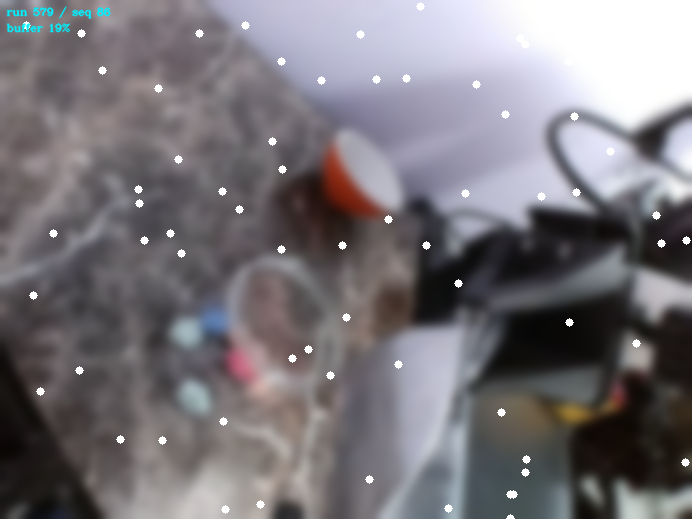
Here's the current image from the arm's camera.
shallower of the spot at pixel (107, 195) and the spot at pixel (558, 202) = the spot at pixel (107, 195)
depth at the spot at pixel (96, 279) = 29 cm
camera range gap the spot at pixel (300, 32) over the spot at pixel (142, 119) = 28 cm
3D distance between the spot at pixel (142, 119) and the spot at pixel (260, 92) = 21 cm
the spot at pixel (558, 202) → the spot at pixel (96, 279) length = 70 cm
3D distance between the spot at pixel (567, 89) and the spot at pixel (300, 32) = 43 cm
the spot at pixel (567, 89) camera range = 65 cm
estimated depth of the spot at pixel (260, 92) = 57 cm
